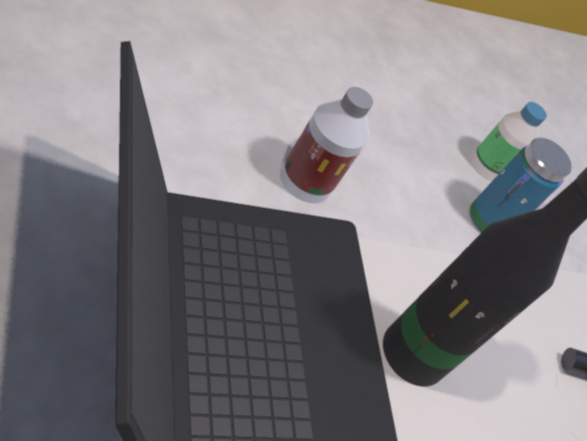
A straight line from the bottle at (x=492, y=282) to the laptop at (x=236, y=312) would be 23.9 centimetres long.
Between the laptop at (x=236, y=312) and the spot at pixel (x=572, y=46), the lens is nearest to the laptop at (x=236, y=312).
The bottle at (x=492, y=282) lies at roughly 67.9 centimetres from the camera.
